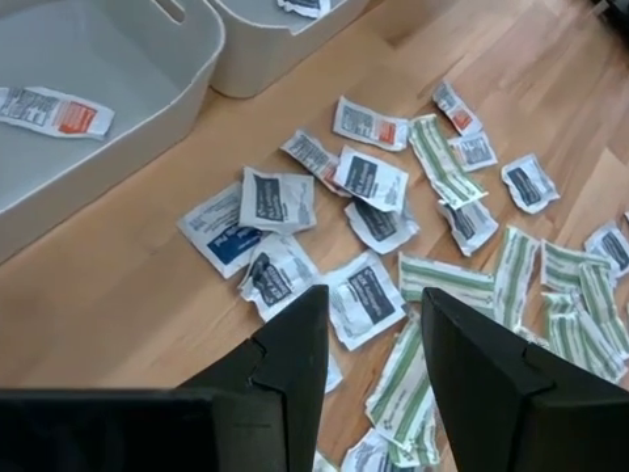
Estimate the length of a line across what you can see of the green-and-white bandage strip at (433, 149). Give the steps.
Real span ≈ 8.5 cm
Edge pixels: (413, 120), (468, 202)
Span in pixels = √((468 - 413)² + (202 - 120)²) = 99 px
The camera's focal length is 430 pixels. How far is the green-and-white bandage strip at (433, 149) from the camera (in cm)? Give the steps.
Depth = focal length · real span / span in pixels = 430 · 8.5 / 99 = 36.9 cm
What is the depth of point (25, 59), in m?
0.258
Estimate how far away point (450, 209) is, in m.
0.338
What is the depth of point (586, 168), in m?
0.432
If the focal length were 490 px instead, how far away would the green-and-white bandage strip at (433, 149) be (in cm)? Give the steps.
Depth = focal length · real span / span in pixels = 490 · 8.5 / 99 = 42.1 cm
